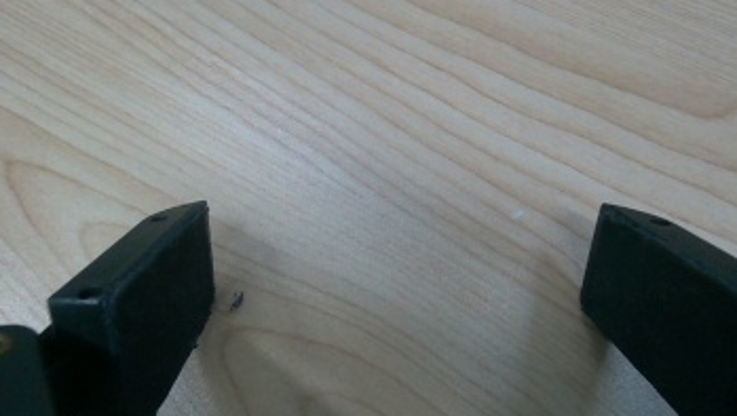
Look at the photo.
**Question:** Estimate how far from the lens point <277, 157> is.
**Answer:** 11.9 cm

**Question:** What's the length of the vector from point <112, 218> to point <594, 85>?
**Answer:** 13.3 cm

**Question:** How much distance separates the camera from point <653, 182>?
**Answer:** 11.9 cm

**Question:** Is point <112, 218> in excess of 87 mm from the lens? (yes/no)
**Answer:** Yes

